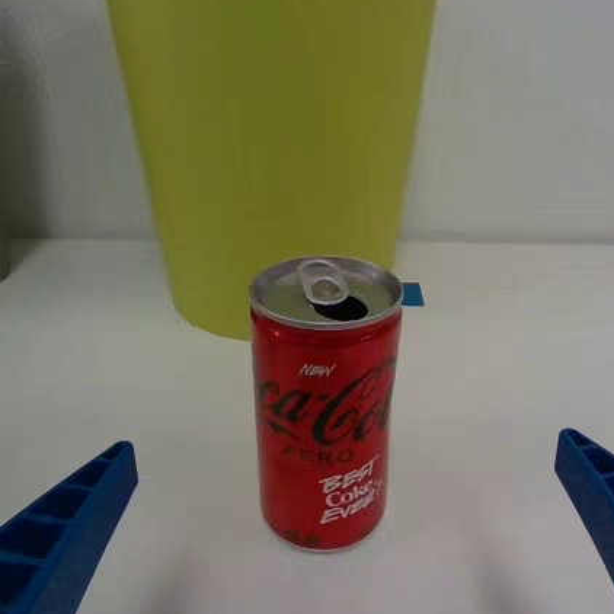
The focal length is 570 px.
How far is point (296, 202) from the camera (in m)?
0.31
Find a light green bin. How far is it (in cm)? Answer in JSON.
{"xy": [268, 98], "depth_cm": 28.1}
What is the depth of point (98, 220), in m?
0.51
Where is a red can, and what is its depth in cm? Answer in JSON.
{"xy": [325, 402], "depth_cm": 18.4}
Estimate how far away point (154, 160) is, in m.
0.32
